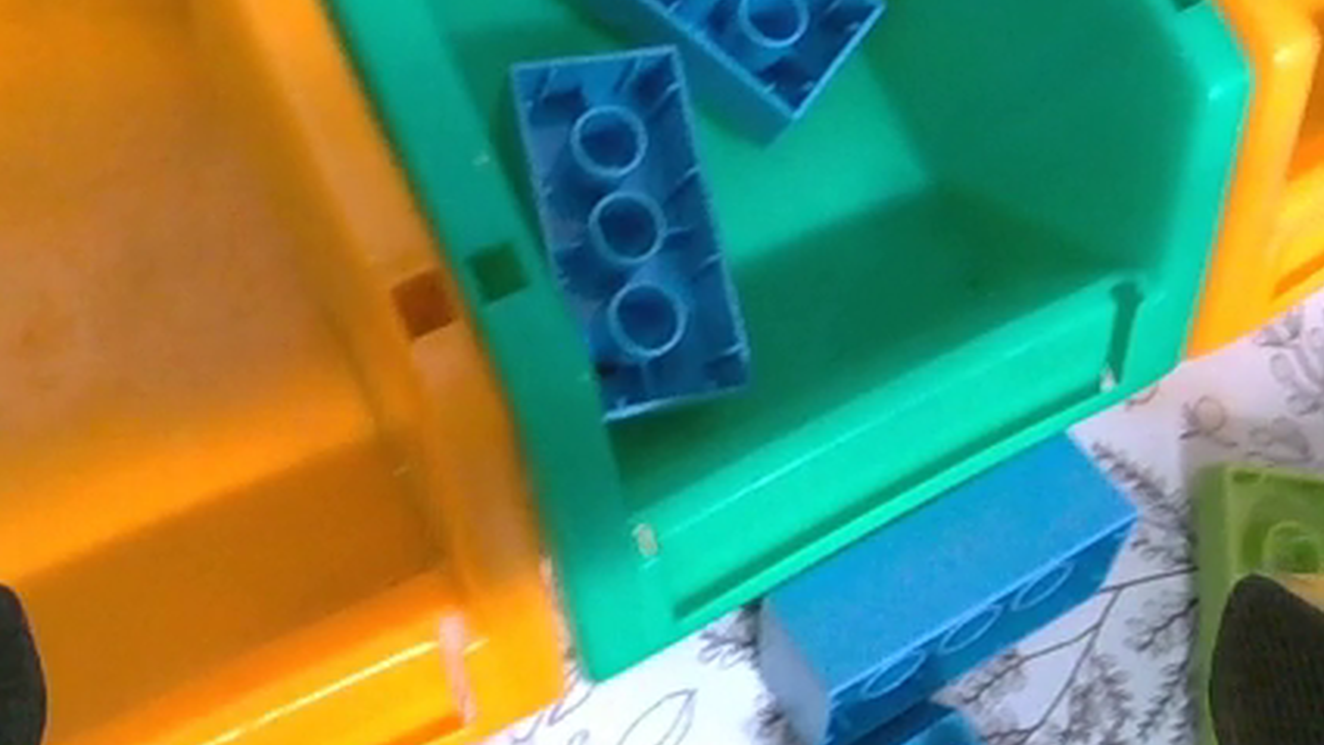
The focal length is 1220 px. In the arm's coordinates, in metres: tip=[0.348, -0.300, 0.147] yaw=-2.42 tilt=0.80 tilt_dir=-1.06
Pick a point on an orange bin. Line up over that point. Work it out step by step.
Orange bin: at (17, 263)
Spot straight below the gripper: (505, 626)
Gap right in the image: about -0.082 m
Gap up in the image: about 0.061 m
Image right, in the arm's axes = (cos(yaw), sin(yaw)) = (cos(-2.42), sin(-2.42)) = (-0.751, -0.661)
Image up, in the arm's axes = (-sin(yaw), cos(yaw)) = (0.661, -0.751)
Move = gap right * image right + gap up * image up = -0.082 * (-0.751, -0.661) + 0.061 * (0.661, -0.751) = (0.102, 0.008) m
Target = tip + move = (0.348, -0.300) + (0.102, 0.008) = (0.450, -0.292) m
Distance to move = sqrt(0.102^2 + 0.008^2) = 0.102 m
Lined up to begin with (within 0.02 m)? 0.102 >= 0.02, so no
